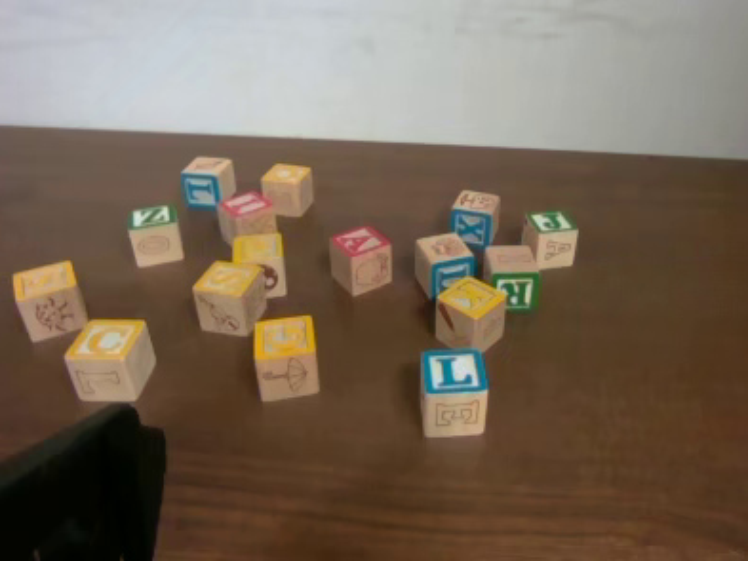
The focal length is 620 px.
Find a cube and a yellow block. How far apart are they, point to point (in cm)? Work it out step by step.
Cube: at (452, 367), depth ~ 31.0 cm
Yellow block: at (284, 339), depth ~ 32.4 cm
Offset in the image plane ~ 8.8 cm
Depth offset = 32.4 - 31.0 = 1.4 cm
Total distance = sqrt(offset in the image plane**2 + depth offset**2) = sqrt(8.8**2 + 1.4**2) = 8.9 cm
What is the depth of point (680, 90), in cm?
60.6
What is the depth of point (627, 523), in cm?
27.2
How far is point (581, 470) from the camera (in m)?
0.30
